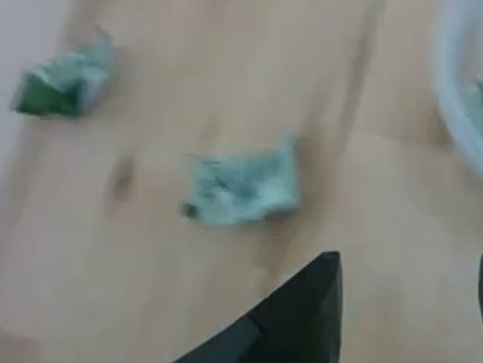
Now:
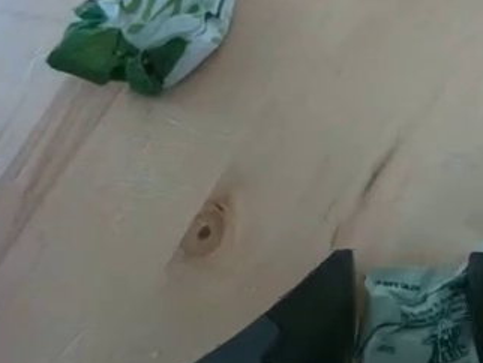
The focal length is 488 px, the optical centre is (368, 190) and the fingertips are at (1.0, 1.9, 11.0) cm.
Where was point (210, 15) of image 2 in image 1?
[101, 66]
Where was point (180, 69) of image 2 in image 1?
[88, 99]
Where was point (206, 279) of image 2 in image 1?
[127, 204]
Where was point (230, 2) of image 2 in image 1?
[111, 57]
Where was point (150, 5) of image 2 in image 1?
[64, 68]
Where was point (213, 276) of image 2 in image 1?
[130, 204]
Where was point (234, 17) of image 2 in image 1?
[116, 64]
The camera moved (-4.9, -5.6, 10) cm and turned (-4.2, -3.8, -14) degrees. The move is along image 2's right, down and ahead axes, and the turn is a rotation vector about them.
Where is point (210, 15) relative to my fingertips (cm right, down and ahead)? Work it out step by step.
Same point in image 1: (101, 66)
Lens distortion: too large to triangulate
Depth ≈ 11.8 cm
Right of the camera = (x − centre x) × depth ÷ focal length = (210 − 368) × 11.8 ÷ 488 = -3.8 cm
Down from the camera = (y − centre y) × depth ÷ focal length = (15 − 190) × 11.8 ÷ 488 = -4.2 cm
Offset = (right, down, depth) − fingertips = (-3.8, -4.2, 11.8) − (1.0, 1.9, 11.0) = (-4.8, -6.1, 0.8) cm
Would the fingertips close on that exact spot? no
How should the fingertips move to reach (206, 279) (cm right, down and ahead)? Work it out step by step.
Same point in image 1: (127, 204)
Lens distortion: small
Without the rotation = (127, 204) rotated by (4.2, 3.8, 14) degrees = (173, 115)
Shift in y = 115 − 279 = -164 px
Pixels from centre = 115 − 190 = -75 px
Depth = (focal length × move down − pixels from centre × move ahead) ÷ shift = (488 × (-5.6) − (-75) × 10) ÷ (-164) = (-2732.8 − (-750)) ÷ (-164) = -1982.8 ÷ (-164) = 12.1 cm
Right of the camera = (x − centre x) × depth ÷ focal length = (206 − 368) × 12.1 ÷ 488 = -4.0 cm
Down from the camera = (y − centre y) × depth ÷ focal length = (279 − 190) × 12.1 ÷ 488 = 2.2 cm
Offset = (right, down, depth) − fingertips = (-4.0, 2.2, 12.1) − (1.0, 1.9, 11.0) = (-5.0, 0.3, 1.1) cm
Would the fingertips close on that exact spot? no
